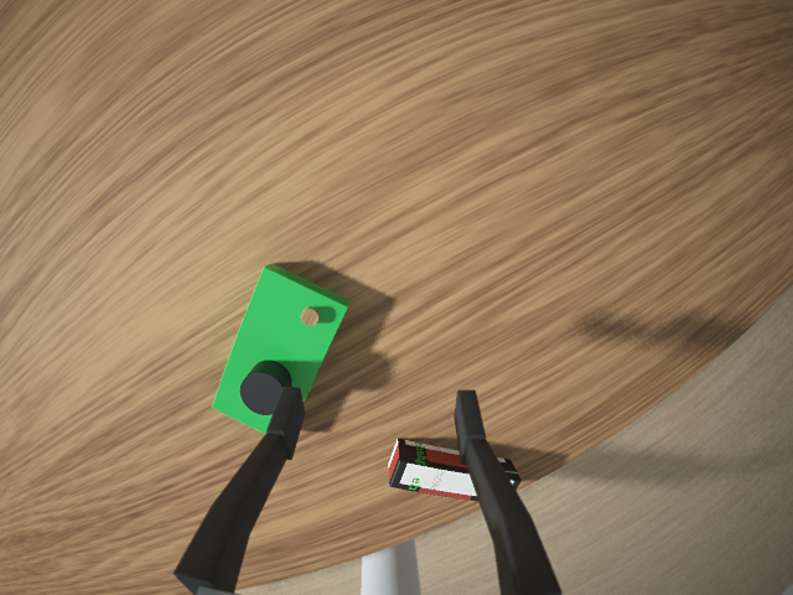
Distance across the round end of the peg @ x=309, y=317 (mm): 11
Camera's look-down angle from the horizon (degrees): 78
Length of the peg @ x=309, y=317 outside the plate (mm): 6
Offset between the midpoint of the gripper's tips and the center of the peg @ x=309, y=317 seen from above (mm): 45
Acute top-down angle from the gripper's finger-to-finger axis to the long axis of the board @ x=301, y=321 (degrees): 64
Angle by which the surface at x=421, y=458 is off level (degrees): 89
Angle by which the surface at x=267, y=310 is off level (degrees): 0
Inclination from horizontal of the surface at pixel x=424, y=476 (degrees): 0
